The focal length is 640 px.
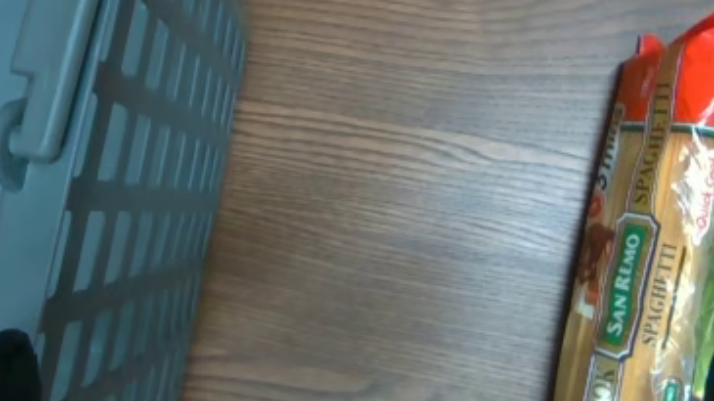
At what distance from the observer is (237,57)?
39.6cm

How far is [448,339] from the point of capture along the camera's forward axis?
40.5 centimetres

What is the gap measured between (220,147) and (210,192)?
0.028 m

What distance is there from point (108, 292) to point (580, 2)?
334mm

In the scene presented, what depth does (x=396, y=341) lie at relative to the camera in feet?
1.341

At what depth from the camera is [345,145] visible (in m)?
0.416

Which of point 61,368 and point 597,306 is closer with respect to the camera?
point 61,368

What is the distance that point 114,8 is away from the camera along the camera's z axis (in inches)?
7.10

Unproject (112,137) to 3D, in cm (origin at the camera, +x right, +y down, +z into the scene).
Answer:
(-8.1, -2.1, 20.9)

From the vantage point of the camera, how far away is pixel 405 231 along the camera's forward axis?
410 mm

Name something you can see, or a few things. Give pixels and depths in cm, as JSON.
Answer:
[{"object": "basket", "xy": [106, 141], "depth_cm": 20.6}]

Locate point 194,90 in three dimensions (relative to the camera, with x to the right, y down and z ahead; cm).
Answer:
(-7.9, -5.3, 30.5)

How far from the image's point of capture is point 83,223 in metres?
0.198

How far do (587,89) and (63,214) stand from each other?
33.5cm

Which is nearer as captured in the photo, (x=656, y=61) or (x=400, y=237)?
(x=656, y=61)

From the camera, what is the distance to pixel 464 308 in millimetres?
405

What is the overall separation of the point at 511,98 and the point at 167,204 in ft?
0.755

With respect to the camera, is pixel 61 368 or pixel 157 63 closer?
pixel 61 368
